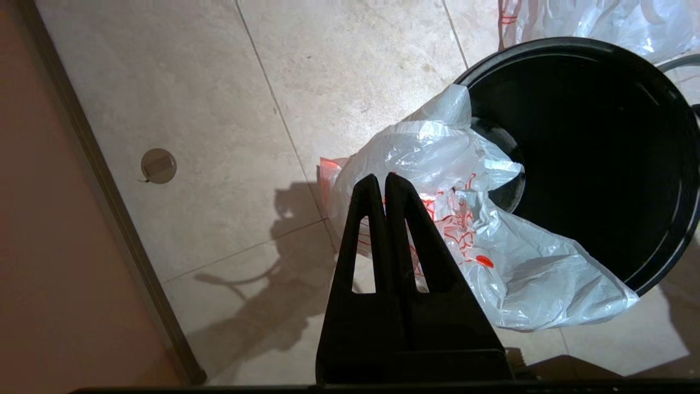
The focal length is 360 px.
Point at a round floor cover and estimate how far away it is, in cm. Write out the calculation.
Pixel: (158, 165)
Edges: (140, 166), (176, 166)
Span in the image = 176 - 140 = 36 px
Physical span: about 6.0 cm
Distance from the camera = focal length * physical span / span in the image = 360 * 6.0 / 36 = 60.0 cm
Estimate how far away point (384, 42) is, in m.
0.556
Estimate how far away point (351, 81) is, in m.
0.565
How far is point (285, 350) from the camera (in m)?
0.619
